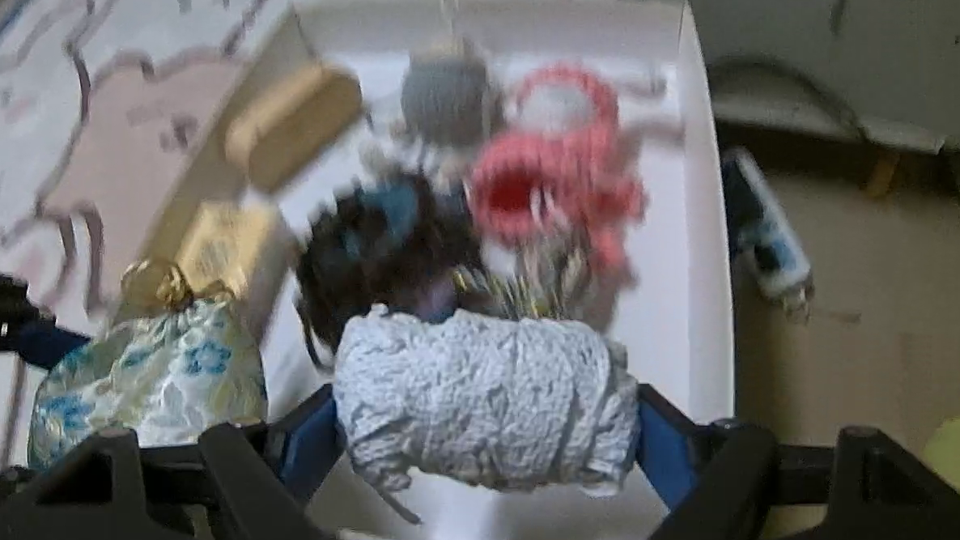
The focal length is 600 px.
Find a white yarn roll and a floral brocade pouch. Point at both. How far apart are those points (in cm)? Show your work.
White yarn roll: pixel (472, 398), depth ≈ 11.5 cm
Floral brocade pouch: pixel (176, 372), depth ≈ 15.7 cm
Gap in the image plane ≈ 8.9 cm
Depth gap = 15.7 − 11.5 = 4.2 cm
Distance = √(gap in the image plane² + depth gap²) = √(8.9² + 4.2²) = 9.8 cm
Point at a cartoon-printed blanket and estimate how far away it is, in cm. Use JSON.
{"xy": [40, 168], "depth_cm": 38.7}
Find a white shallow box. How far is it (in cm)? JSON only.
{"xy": [670, 321], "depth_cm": 26.9}
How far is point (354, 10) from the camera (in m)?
0.378
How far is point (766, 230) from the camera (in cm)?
54.0
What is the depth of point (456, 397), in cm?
11.5
